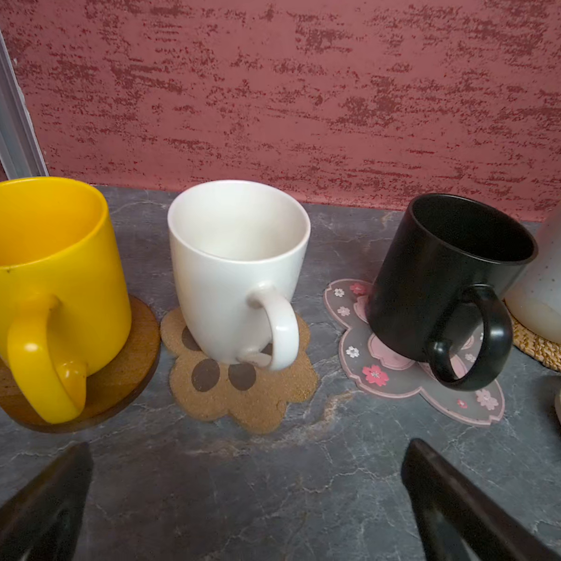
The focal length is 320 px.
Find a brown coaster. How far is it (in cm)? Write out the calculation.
Location: (248, 392)
Opposite edges: (172, 368), (317, 377)
Size in the image = sqrt((317 - 172)^2 + (377 - 368)^2) = 145 px
Actual size: about 10.5 cm
Depth = focal length * actual size / size in the image = 320 * 10.5 / 145 = 23.2 cm
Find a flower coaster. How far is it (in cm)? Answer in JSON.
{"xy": [388, 375], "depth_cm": 24.0}
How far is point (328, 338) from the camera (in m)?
0.265
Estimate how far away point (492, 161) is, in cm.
41.8
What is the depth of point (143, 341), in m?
0.234
